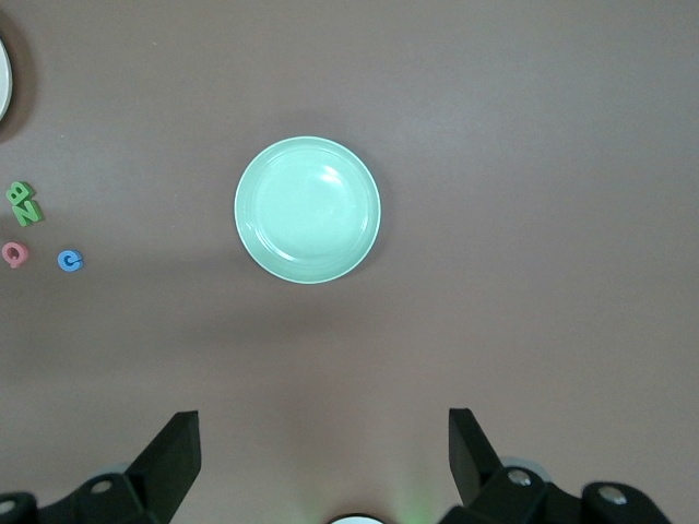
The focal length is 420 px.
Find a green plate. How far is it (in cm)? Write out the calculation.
Position in the image: (307, 212)
Edges: (306, 137), (306, 283)
Span in the image = 283 - 137 = 146 px
Physical span ≈ 19.8 cm
Distance = focal length × physical span / span in the image = 420 × 19.8 / 146 = 57.0 cm
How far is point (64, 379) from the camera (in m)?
0.661
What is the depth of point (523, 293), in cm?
60.7
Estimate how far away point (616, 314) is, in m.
0.608
